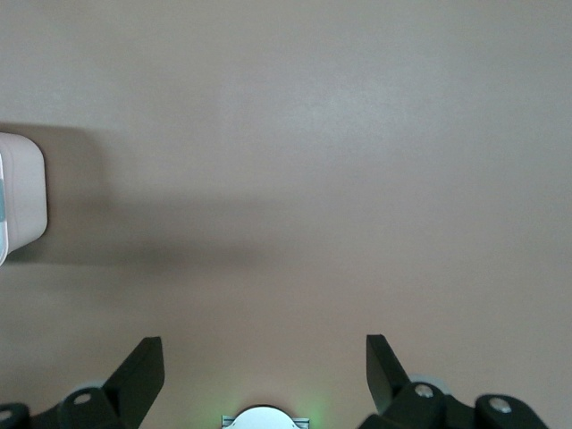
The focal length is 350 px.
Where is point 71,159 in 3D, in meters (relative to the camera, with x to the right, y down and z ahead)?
(-0.397, -0.103, 0.627)

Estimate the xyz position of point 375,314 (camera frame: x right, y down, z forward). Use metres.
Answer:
(0.174, 0.195, 0.685)

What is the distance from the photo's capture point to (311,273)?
668 mm

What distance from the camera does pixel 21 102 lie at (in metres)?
0.606

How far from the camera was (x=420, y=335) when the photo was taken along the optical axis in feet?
2.277

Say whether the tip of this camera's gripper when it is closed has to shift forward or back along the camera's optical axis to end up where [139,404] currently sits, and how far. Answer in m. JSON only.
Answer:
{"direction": "back", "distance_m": 0.037}

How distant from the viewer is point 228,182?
63.5cm

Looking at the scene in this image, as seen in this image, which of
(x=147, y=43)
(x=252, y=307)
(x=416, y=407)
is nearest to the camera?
(x=416, y=407)

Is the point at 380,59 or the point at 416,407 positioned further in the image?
the point at 380,59

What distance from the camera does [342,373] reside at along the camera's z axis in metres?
0.711

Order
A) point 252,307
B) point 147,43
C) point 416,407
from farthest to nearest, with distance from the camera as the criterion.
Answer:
point 252,307 → point 147,43 → point 416,407

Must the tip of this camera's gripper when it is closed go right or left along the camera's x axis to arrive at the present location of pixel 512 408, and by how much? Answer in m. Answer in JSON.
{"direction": "right", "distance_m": 0.071}

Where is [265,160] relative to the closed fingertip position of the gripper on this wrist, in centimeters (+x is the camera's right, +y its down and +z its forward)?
(-2.9, -16.0, 46.3)

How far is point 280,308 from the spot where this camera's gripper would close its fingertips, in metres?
0.533

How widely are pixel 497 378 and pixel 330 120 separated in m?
0.631

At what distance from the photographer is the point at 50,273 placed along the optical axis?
67.0 cm

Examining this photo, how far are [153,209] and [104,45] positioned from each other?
0.294m

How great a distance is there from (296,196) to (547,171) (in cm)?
46.3

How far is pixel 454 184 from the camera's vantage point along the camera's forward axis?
2.081 ft

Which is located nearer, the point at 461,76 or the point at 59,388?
the point at 461,76

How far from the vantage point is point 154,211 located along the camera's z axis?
0.645 m

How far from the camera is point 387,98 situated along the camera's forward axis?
1.985 ft

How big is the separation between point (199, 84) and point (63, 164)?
29.2 centimetres

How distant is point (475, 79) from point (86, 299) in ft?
2.741

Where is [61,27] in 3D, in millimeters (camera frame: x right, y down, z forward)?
(-385, -321, 582)

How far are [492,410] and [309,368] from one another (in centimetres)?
66.9

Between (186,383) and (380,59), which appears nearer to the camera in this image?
(380,59)
